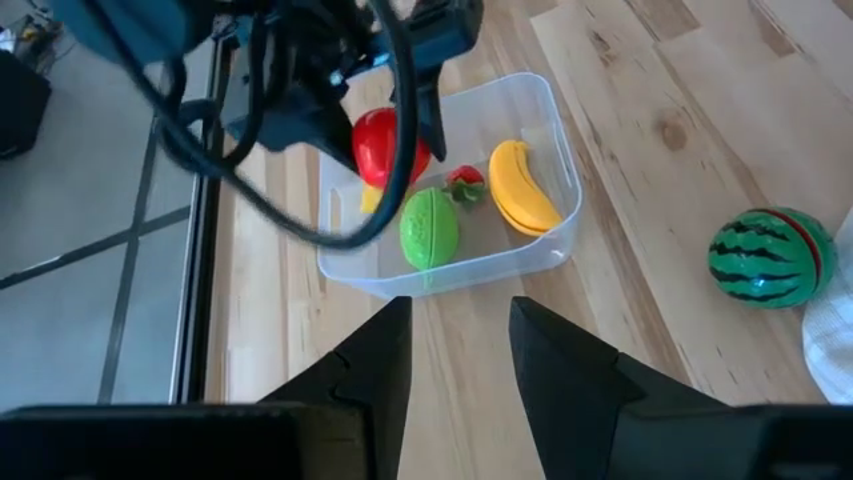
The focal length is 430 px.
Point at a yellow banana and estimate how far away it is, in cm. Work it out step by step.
Location: (520, 188)
Edge pixels: (494, 202), (536, 181)
Apparent size = sqrt((536 - 494)**2 + (202 - 181)**2) = 47 px
Physical size ~ 3.7 cm
Distance = focal length * physical size / apparent size = 430 * 3.7 / 47 = 33.9 cm
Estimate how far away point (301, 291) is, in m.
0.410
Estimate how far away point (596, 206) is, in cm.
34.5
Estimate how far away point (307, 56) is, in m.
0.204
